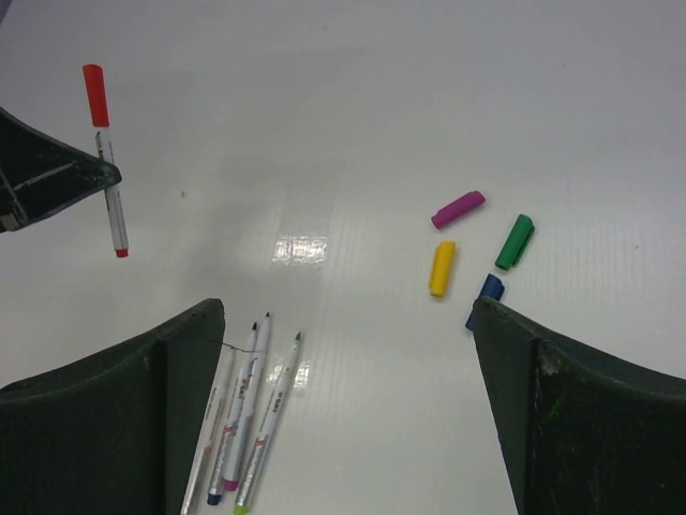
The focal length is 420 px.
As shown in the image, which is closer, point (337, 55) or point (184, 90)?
point (337, 55)

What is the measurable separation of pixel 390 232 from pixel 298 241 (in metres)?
0.08

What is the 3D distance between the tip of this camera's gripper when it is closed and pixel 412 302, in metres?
0.17

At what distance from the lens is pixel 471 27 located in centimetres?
38.2

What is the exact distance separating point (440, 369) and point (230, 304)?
7.10 inches

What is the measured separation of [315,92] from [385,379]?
0.909 ft

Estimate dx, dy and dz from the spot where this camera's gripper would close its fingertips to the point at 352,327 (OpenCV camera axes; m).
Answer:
(0.003, 0.033, 0.172)

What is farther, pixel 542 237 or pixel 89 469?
pixel 542 237

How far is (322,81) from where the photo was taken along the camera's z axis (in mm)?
412

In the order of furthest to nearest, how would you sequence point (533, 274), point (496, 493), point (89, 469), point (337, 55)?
point (337, 55) → point (533, 274) → point (496, 493) → point (89, 469)

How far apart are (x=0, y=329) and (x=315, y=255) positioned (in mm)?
344

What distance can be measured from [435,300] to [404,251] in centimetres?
4.6

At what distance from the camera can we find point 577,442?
0.08 metres

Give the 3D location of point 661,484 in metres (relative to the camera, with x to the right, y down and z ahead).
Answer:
(0.047, 0.033, 0.063)

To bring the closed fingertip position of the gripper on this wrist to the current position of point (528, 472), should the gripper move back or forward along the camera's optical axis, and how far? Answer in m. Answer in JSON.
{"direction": "back", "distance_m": 0.046}

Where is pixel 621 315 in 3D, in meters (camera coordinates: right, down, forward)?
(0.178, 0.035, 0.273)

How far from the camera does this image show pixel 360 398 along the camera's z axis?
30.3cm

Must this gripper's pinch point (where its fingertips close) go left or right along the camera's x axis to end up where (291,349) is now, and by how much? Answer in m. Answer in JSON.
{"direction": "left", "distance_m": 0.044}

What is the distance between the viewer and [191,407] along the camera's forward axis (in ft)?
0.39

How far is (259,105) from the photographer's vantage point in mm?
424

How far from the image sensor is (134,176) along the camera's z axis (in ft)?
1.45

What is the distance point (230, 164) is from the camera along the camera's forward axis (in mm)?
408

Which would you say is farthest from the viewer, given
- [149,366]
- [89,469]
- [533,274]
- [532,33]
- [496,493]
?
[532,33]

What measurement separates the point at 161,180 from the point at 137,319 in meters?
0.14

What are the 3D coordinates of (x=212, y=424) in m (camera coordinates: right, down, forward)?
(-0.106, 0.124, 0.322)

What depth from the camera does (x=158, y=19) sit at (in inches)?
20.55

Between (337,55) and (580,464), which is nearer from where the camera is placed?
(580,464)
